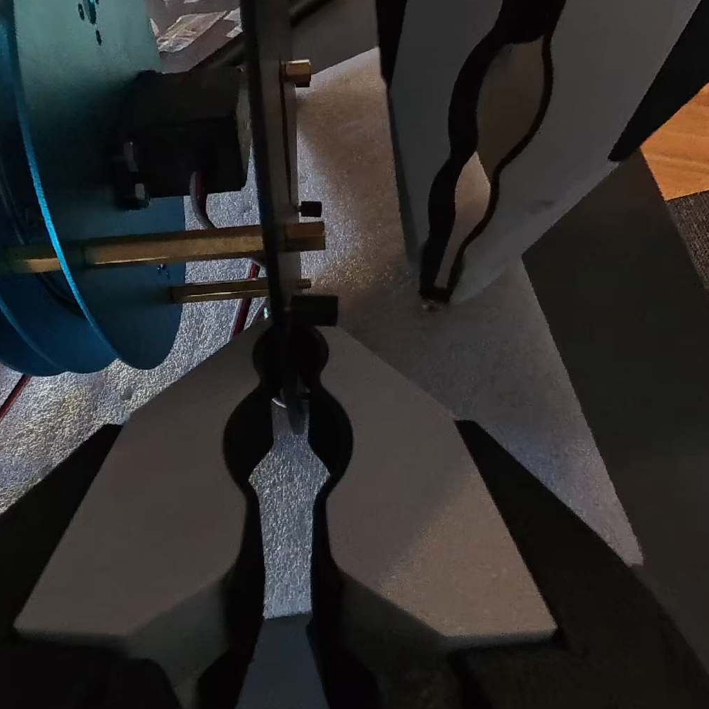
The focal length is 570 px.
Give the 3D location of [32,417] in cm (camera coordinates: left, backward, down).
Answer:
(14.3, -23.4, 2.8)

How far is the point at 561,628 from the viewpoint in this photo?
0.067 meters

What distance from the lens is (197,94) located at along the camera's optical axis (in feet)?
0.429

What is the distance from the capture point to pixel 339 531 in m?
0.076

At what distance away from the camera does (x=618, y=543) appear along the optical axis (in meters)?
0.136

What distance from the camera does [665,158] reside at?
5.621ft

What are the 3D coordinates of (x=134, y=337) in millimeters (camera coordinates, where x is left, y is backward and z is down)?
(54, -133, -4)

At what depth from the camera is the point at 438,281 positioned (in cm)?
20.4

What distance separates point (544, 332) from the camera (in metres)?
0.179

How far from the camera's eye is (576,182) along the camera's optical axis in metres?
0.151
